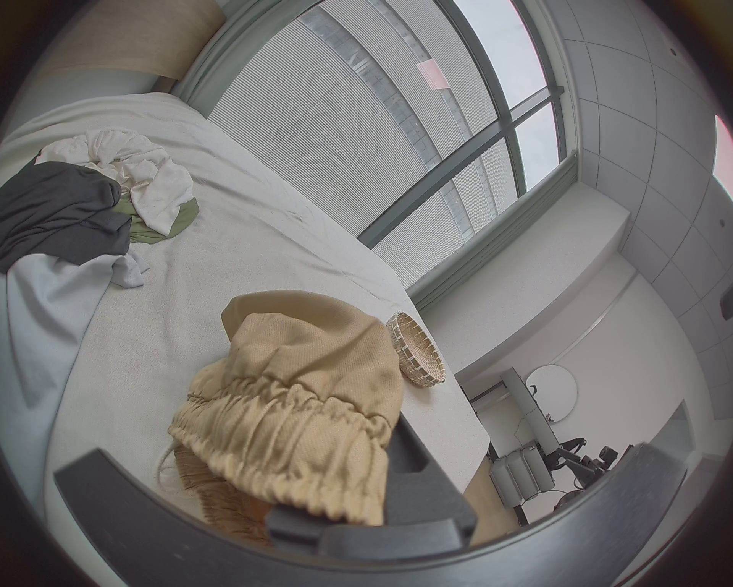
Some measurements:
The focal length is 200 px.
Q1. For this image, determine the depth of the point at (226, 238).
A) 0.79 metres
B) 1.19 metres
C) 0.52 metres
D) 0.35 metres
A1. D)

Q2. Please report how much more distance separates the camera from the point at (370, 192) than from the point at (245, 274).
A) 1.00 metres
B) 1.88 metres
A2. A)

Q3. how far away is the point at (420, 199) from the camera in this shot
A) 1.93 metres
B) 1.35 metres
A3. B)

